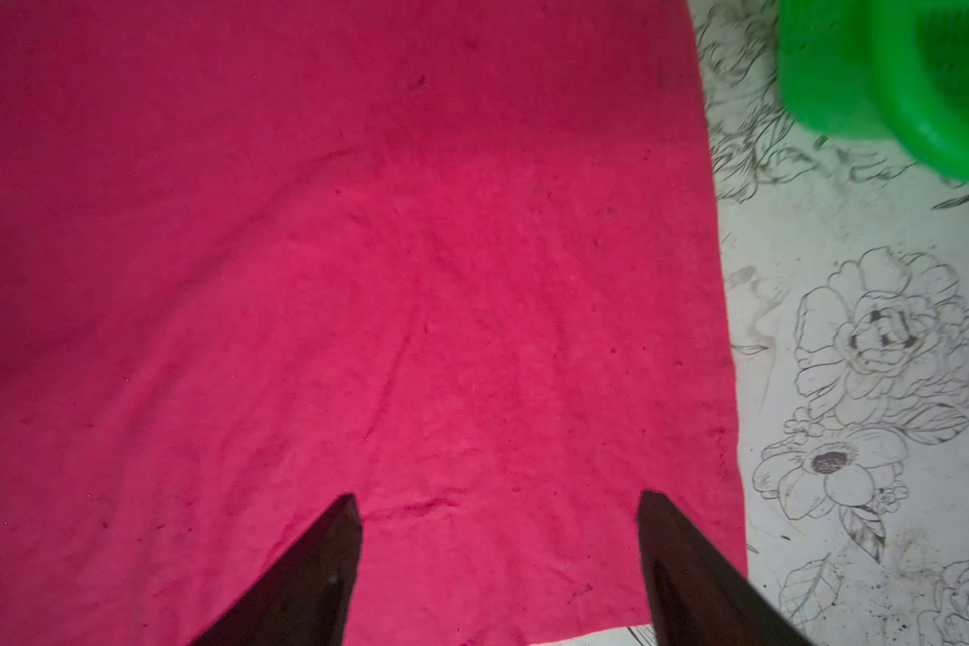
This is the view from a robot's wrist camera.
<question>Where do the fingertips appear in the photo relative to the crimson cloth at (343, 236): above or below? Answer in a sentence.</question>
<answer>In the photo, the fingertips are below the crimson cloth at (343, 236).</answer>
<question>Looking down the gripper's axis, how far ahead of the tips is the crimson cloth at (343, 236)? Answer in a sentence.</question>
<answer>I'd say 15.1 cm.</answer>
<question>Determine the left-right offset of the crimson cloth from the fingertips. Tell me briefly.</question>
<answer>Close to 9.5 cm to the left.</answer>
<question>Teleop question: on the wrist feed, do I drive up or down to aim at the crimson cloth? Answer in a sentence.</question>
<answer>Head up to aim at the crimson cloth.</answer>
